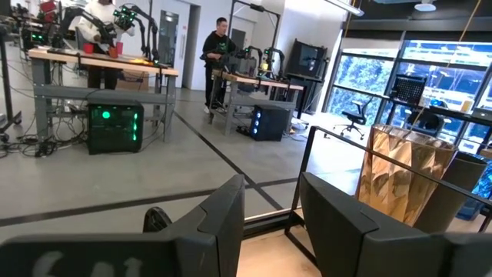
> how far is the amber tumbler seen at (x=403, y=181) off the gripper centerline, left or right? Answer in millimeters.
Right 151 mm.
> How far is it, along the gripper's heading, from the fingertips to the amber tumbler seen at (x=403, y=181)? Answer in millimeters.
~131 mm.
